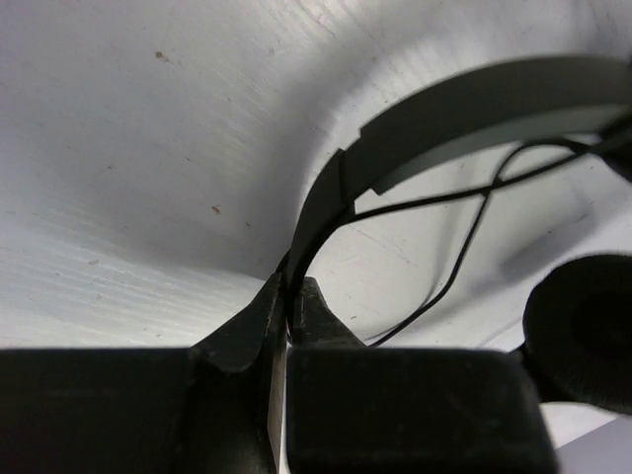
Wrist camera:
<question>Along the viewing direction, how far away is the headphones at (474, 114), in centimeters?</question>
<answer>8.7 centimeters</answer>
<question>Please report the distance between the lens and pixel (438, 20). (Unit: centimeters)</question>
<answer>10.3 centimeters</answer>
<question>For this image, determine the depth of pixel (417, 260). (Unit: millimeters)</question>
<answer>173 millimeters</answer>
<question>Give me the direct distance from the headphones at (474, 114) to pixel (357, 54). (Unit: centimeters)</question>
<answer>3.6 centimeters</answer>
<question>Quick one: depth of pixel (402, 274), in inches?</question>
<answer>7.0 inches</answer>
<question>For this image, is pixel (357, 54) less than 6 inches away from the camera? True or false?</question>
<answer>true</answer>
